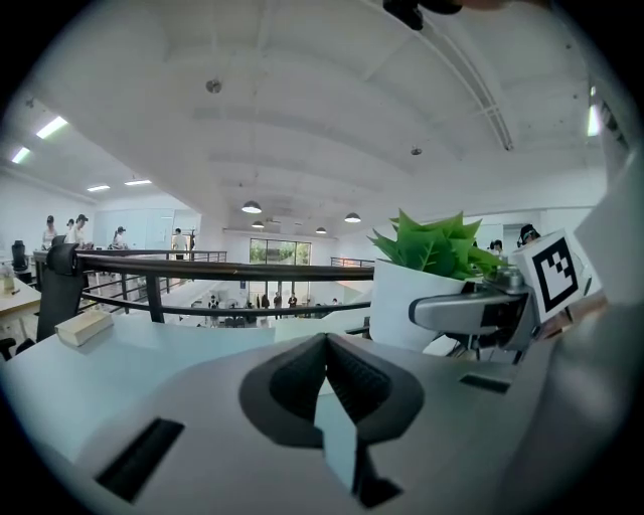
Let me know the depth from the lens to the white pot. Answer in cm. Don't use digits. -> Thirteen centimetres
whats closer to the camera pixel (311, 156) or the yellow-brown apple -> Not visible
